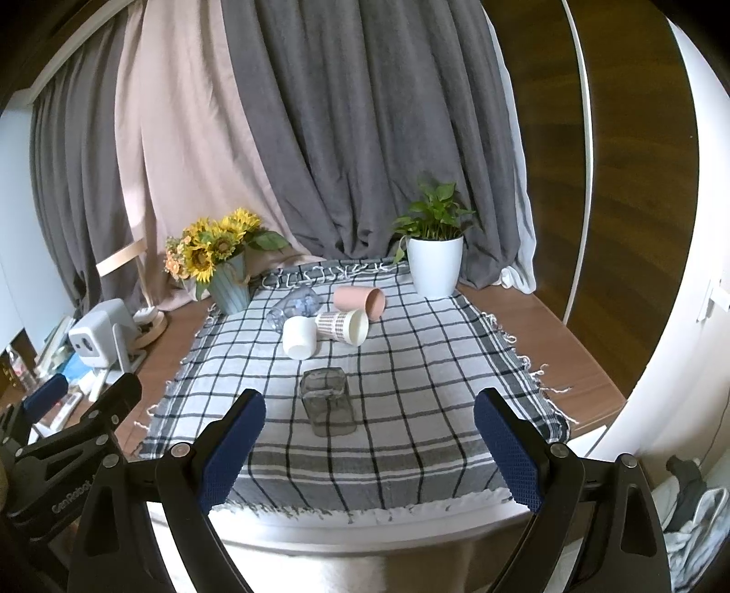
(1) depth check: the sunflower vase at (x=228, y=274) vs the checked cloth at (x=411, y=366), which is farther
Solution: the sunflower vase
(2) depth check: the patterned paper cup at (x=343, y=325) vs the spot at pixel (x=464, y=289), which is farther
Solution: the spot at pixel (x=464, y=289)
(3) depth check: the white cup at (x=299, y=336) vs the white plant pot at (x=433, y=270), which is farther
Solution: the white plant pot
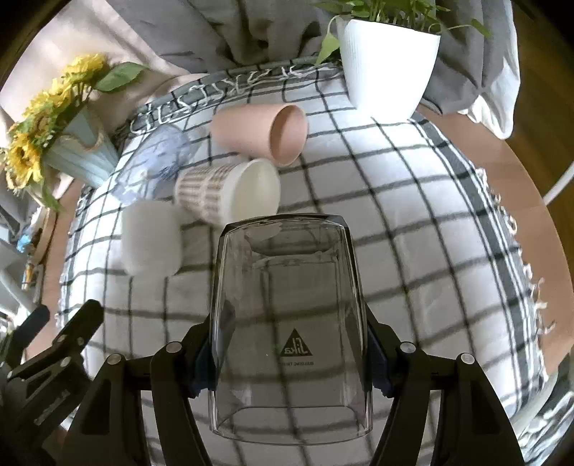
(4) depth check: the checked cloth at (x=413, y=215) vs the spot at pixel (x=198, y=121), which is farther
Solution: the spot at pixel (x=198, y=121)
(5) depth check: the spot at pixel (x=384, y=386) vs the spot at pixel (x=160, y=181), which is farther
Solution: the spot at pixel (x=160, y=181)
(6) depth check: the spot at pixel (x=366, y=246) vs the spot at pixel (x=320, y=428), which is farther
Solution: the spot at pixel (x=366, y=246)
